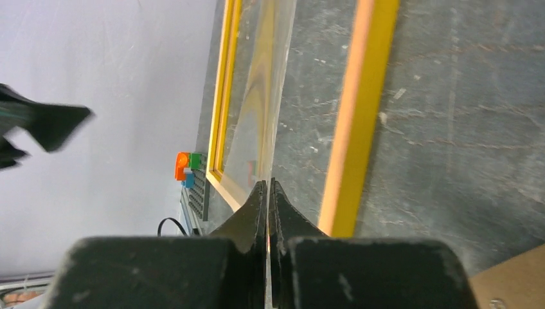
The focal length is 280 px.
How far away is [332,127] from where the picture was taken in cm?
21.8

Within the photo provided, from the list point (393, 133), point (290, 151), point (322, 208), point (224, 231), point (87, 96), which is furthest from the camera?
point (87, 96)

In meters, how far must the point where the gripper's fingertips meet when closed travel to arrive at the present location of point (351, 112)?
0.072

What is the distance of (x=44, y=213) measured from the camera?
0.665 metres

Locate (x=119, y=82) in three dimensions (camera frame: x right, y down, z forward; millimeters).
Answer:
(-345, -165, 627)

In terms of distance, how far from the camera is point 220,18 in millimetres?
541

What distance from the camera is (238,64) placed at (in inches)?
16.72

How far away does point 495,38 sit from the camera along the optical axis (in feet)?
0.400

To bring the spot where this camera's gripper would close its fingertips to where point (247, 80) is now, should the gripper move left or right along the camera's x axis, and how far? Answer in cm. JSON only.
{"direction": "left", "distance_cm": 3.2}

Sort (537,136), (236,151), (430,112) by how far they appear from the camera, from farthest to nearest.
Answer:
(236,151)
(430,112)
(537,136)

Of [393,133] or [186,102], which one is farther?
[186,102]

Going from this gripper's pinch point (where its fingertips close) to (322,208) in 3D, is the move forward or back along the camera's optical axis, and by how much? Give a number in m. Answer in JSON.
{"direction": "forward", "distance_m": 0.043}

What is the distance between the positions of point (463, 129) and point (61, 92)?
72.2 cm

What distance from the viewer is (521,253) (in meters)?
0.109

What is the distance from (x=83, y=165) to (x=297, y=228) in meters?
0.737

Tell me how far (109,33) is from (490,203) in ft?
2.299

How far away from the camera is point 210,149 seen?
46.9 centimetres

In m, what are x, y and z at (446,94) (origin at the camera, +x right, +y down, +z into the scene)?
(0.089, -0.031, 0.140)

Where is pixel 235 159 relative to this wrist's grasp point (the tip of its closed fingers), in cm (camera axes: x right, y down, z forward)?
(-5.1, -1.0, 26.6)

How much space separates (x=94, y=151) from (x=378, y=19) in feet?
2.283

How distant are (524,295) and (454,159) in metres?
0.059

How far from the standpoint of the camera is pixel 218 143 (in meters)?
0.466

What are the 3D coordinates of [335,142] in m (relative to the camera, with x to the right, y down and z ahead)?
(0.042, -0.009, 0.184)

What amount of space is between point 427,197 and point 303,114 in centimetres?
13.6

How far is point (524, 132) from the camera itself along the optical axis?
0.111 m

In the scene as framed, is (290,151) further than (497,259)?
Yes
